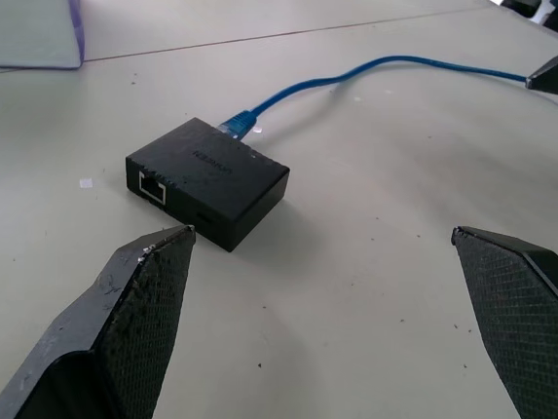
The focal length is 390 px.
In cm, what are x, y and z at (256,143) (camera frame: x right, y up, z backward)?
(-1.2, 3.7, -21.7)

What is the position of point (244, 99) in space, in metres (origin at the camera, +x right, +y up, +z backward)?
(-0.022, 0.070, -0.246)

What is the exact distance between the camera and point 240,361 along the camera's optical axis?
0.403 feet

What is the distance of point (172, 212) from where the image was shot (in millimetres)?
165

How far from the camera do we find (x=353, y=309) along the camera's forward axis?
0.150 meters

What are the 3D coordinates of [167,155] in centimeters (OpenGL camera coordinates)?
(-4.8, 2.3, -16.6)

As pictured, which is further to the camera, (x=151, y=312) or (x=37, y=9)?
(x=37, y=9)

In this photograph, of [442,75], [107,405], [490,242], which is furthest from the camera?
[442,75]

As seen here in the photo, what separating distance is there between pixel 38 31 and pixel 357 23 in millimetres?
307

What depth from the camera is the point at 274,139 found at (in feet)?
0.728

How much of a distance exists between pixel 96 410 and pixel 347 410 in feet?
0.277

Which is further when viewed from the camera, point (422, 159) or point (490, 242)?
point (422, 159)

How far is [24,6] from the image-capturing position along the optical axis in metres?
0.197

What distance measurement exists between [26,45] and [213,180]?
0.145 metres

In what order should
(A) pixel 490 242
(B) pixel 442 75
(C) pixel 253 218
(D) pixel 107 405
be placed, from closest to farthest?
(D) pixel 107 405 → (A) pixel 490 242 → (C) pixel 253 218 → (B) pixel 442 75

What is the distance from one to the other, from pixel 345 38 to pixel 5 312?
345 mm

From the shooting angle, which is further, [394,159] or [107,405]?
[394,159]

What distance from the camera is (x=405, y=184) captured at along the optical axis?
21.7 cm

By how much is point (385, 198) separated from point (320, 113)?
0.081 metres

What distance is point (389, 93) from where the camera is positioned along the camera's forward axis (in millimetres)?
296

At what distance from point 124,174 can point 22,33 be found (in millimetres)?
106

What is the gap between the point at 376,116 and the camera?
26.6 cm

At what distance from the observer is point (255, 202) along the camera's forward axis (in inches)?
6.25
